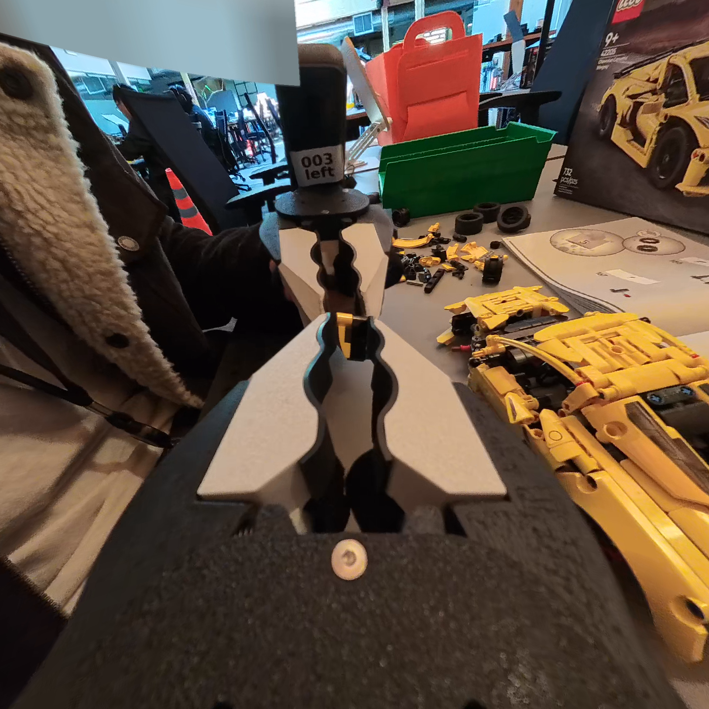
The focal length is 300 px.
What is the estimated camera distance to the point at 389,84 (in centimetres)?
89.0

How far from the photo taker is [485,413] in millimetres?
83

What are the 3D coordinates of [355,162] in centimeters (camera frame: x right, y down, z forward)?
(0.3, -68.6, 106.4)

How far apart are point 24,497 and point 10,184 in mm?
180

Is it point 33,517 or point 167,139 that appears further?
point 167,139

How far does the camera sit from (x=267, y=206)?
132.1 cm

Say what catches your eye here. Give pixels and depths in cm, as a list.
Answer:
- green bin (460, 168): 52.1 cm
- instruction booklet (613, 261): 35.6 cm

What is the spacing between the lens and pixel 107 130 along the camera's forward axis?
11.714 feet

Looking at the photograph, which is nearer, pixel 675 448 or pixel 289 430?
pixel 289 430

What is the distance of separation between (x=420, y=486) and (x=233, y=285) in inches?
12.88

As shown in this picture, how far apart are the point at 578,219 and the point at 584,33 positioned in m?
1.100

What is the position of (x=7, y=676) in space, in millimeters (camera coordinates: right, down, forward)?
(-143, 132, 122)

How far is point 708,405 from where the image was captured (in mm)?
143

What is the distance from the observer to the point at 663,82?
1.219 ft

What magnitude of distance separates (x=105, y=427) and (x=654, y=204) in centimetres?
69.1

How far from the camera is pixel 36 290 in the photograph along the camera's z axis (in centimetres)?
19.3

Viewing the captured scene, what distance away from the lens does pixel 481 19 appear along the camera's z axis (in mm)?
4223

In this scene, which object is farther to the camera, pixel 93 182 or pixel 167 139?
pixel 167 139
